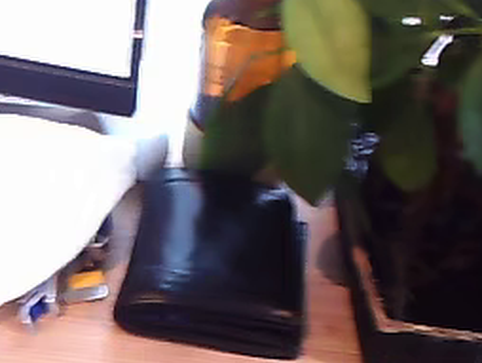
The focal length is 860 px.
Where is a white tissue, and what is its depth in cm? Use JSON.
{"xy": [18, 192], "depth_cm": 43.2}
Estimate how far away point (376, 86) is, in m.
0.328
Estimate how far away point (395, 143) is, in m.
0.371
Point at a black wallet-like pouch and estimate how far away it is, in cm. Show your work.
Location: (217, 261)
Edges: (134, 245), (302, 277)
Size in the image = √((302 − 134)² + (277 − 245)²) = 171 px
Actual size ≈ 8.7 cm
Depth = focal length × actual size / size in the image = 860 × 8.7 / 171 = 43.8 cm
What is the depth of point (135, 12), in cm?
34.8
